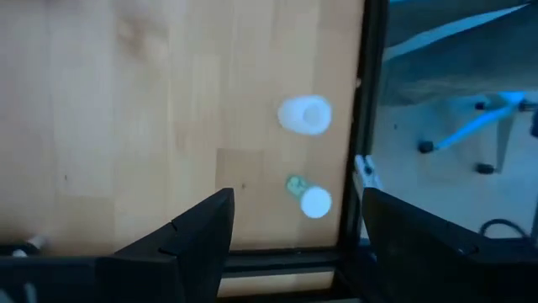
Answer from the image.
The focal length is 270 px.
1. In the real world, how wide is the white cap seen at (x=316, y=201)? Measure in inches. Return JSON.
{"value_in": 1.1}
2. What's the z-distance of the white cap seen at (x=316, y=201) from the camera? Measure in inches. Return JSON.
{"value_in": 9.3}
